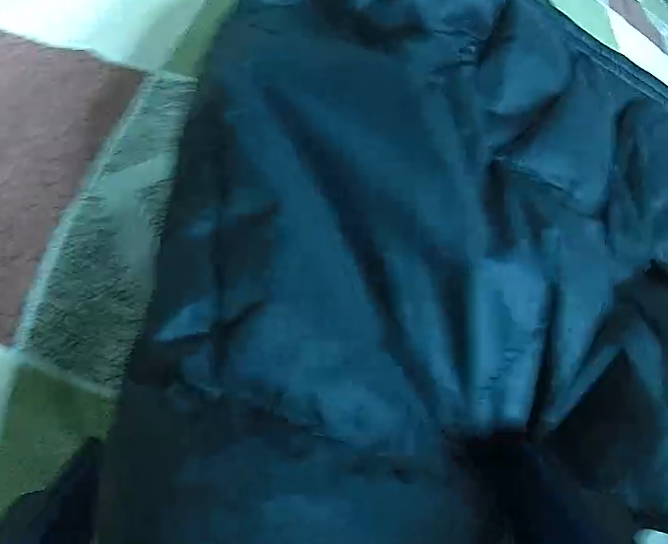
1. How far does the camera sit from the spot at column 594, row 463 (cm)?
10.1cm
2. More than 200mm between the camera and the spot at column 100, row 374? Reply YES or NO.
NO
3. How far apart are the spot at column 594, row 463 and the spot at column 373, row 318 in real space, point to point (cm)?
6.8cm
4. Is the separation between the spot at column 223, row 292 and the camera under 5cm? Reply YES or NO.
NO
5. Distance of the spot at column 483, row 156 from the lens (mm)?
118mm
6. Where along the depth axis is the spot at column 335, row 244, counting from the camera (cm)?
9.5cm
